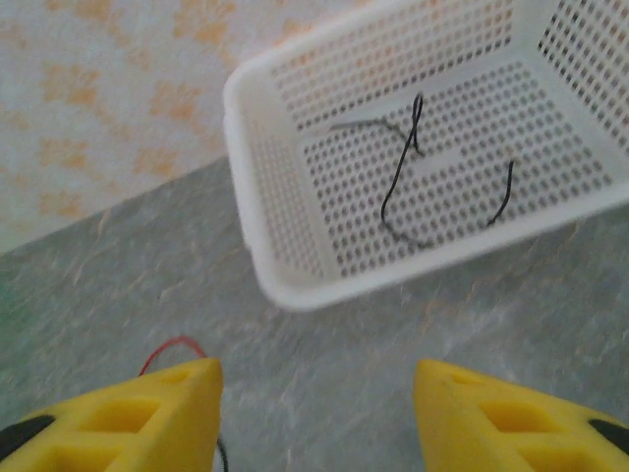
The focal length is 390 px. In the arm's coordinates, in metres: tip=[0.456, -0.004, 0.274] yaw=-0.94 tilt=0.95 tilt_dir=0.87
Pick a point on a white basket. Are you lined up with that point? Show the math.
White basket: at (523, 81)
Spot straight below the gripper: (417, 408)
Error right in the picture ≈ 0.144 m
Error up in the picture ≈ 0.307 m
Picture right, in the arm's axes = (cos(yaw), sin(yaw)) = (cos(-0.94), sin(-0.94)) = (0.590, -0.808)
Picture up, in the arm's axes = (-sin(yaw), cos(yaw)) = (0.808, 0.590)
Move = error right × picture right + error up × picture up = 0.144 × (0.590, -0.808) + 0.307 × (0.808, 0.590) = (0.333, 0.065) m
New position = tip + move = (0.456, -0.004) + (0.333, 0.065) = (0.789, 0.061) m
Length of the move = √(0.333² + 0.065²) = 0.339 m
Lined up (within 0.02 m)? 0.339 ≥ 0.02, so no
